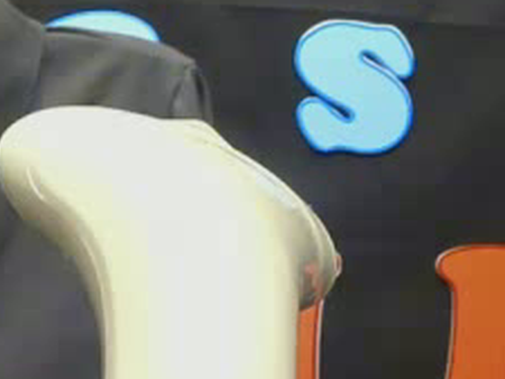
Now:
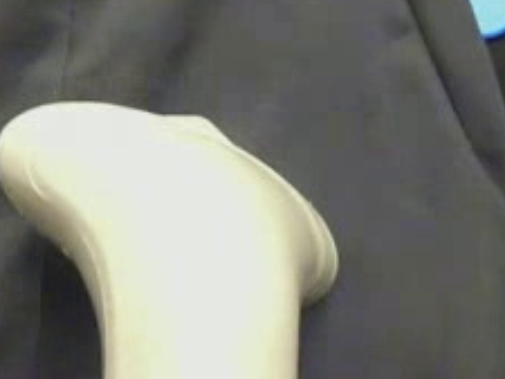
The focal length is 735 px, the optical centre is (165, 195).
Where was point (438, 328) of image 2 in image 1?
out of view
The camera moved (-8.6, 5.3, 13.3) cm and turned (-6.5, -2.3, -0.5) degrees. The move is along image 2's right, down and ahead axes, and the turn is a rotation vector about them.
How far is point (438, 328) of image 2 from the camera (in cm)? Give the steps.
Match in image 1: out of view, so can't triangulate
Depth by eye ≈ 24.8 cm
